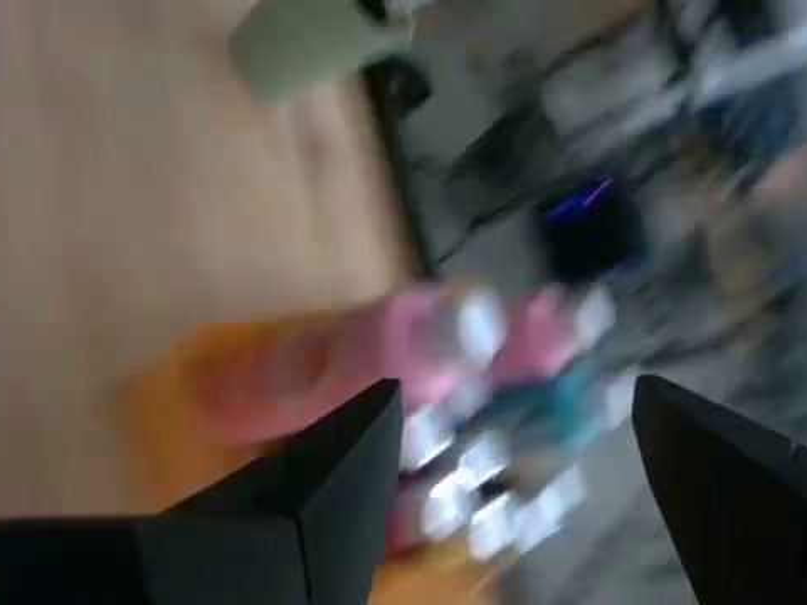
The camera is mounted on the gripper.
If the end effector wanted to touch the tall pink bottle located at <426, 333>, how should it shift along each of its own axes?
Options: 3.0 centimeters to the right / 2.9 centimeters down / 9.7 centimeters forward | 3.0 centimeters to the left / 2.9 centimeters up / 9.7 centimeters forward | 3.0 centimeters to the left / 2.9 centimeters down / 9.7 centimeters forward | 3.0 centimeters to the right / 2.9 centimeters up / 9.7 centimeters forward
3.0 centimeters to the left / 2.9 centimeters down / 9.7 centimeters forward
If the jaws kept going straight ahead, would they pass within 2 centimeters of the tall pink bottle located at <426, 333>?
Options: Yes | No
No
